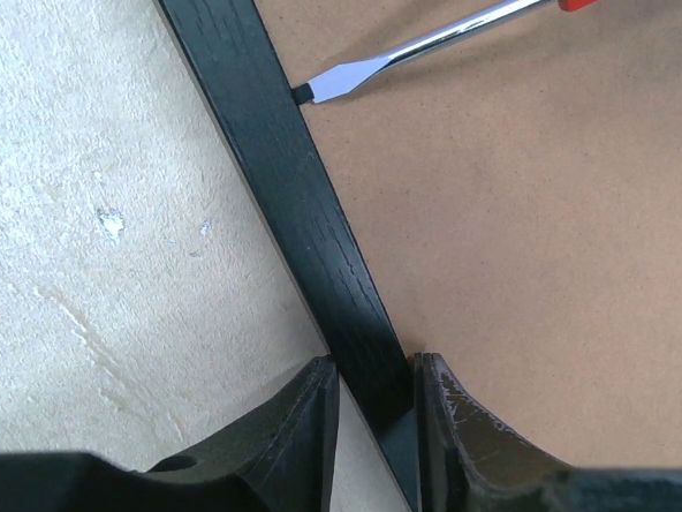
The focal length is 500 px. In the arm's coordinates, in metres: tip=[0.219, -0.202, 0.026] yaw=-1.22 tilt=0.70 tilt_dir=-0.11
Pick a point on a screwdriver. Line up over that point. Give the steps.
Screwdriver: at (338, 81)
Going straight down, the gripper lands at: (379, 365)
Offset right in the image ≈ -0.011 m
Offset up in the image ≈ 0.078 m
Image right, in the arm's axes = (cos(yaw), sin(yaw)) = (cos(-1.22), sin(-1.22)) = (0.344, -0.939)
Image up, in the arm's axes = (-sin(yaw), cos(yaw)) = (0.939, 0.344)
Move = offset right * image right + offset up * image up = -0.011 * (0.344, -0.939) + 0.078 * (0.939, 0.344) = (0.069, 0.037) m
New position = tip + move = (0.219, -0.202) + (0.069, 0.037) = (0.288, -0.165) m
Length of the move = sqrt(0.069^2 + 0.037^2) = 0.078 m
Lined up before the move (within 0.02 m)? 0.078 >= 0.02, so no
